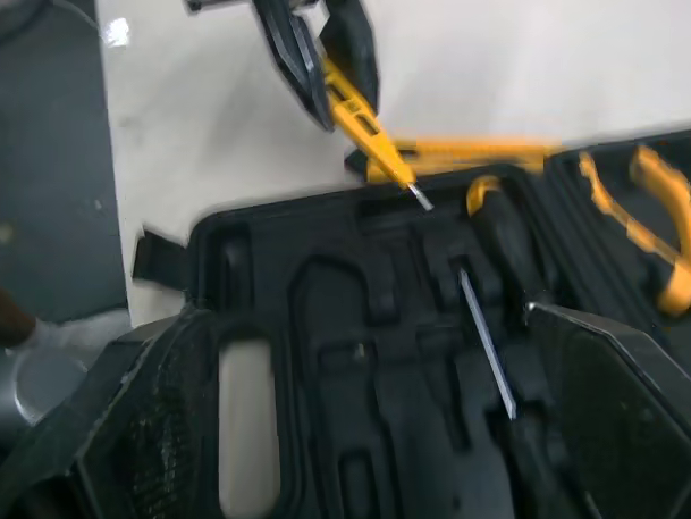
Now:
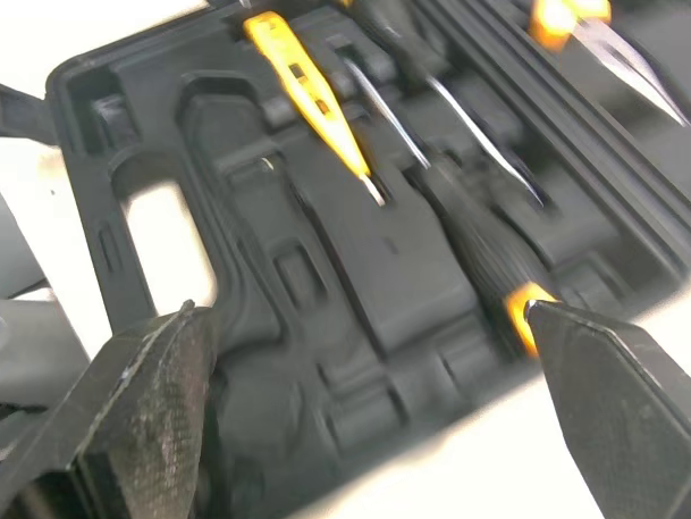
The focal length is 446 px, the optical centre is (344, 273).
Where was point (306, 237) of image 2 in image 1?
[375, 449]
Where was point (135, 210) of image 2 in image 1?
[231, 359]
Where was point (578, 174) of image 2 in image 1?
hidden
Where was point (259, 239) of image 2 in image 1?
[331, 435]
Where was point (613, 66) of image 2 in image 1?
out of view
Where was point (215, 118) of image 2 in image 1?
[323, 292]
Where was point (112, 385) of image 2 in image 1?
on the gripper
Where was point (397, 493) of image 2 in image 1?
out of view
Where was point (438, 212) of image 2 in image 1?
[511, 473]
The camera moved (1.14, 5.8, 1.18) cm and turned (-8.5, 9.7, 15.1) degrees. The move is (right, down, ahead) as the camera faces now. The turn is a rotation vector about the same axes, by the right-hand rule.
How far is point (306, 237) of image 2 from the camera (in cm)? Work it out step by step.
Match in image 1: (375, 449)
Lens distortion: small
Corrected for the turn = (375, 449) rotated by (8.5, -9.7, -15.1) degrees = (335, 373)
Parallax in y = 373 - 237 = 136 px
Pixels from centre = 373 - 273 = 100 px
Depth = (focal length * move down - pixels from centre * move ahead) / parallax = (446 * 5.8 - 100 * 1.18) / 136 = (2586.8 - 118) / 136 = 2468.8 / 136 = 18.2 cm
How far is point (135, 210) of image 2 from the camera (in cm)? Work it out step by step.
Match in image 1: (231, 359)
Lens distortion: small
Corrected for the turn = (231, 359) rotated by (8.5, -9.7, -15.1) degrees = (170, 332)
Parallax in y = 332 - 210 = 122 px
Pixels from centre = 332 - 273 = 59 px
Depth = (focal length * move down - pixels from centre * move ahead) / parallax = (446 * 5.8 - 59 * 1.18) / 122 = (2586.8 - 69.62) / 122 = 2517.18 / 122 = 20.6 cm
